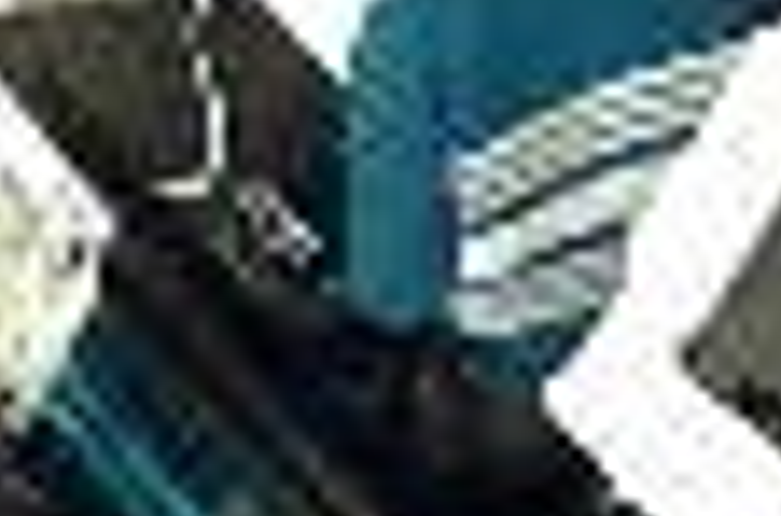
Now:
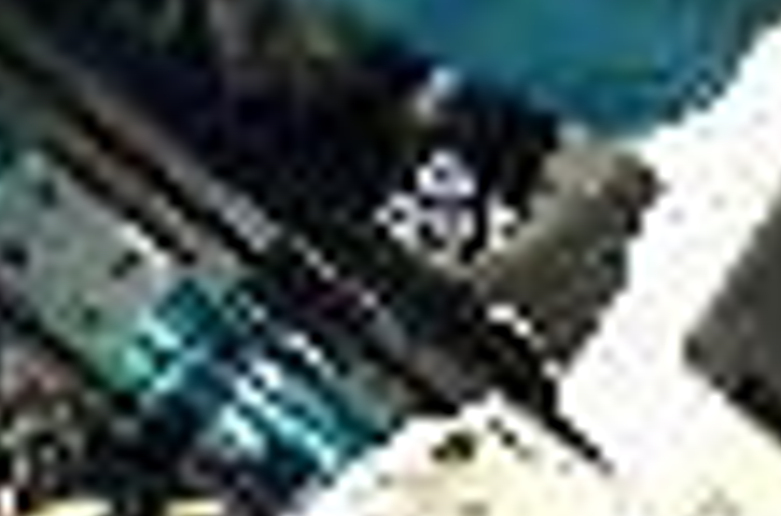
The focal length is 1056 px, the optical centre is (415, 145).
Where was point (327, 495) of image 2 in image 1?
out of view
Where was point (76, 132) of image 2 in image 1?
[283, 483]
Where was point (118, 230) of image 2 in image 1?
out of view
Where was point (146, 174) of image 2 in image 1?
out of view
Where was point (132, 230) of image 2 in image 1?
out of view
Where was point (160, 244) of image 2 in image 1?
out of view
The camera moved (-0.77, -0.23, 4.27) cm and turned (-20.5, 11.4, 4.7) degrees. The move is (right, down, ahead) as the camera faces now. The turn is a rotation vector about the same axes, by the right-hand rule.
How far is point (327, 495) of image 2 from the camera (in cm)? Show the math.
Same point in image 1: out of view, so can't triangulate
Depth by eye ≈ 49.3 cm
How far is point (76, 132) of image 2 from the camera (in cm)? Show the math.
Same point in image 1: (283, 483)
Lens distortion: too large to triangulate
Depth by eye ≈ 42.7 cm
